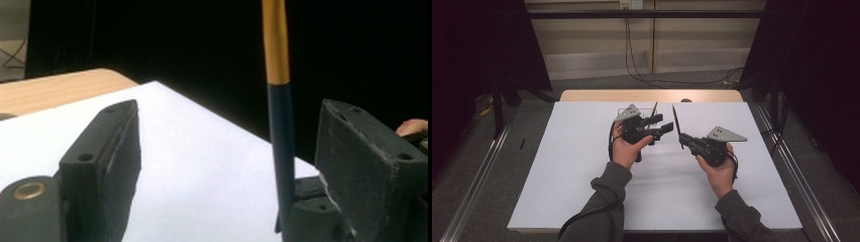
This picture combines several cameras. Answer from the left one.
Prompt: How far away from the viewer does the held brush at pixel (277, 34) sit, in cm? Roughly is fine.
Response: 11 cm.

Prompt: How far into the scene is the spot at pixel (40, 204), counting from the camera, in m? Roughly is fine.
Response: 0.06 m.

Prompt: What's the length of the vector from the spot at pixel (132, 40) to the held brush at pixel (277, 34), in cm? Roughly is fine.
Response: 135 cm.

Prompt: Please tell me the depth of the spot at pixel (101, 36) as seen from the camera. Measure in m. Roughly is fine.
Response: 1.44 m.

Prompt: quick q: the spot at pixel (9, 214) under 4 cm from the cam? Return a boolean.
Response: False

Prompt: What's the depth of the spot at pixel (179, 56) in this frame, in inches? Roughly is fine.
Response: 51 in.

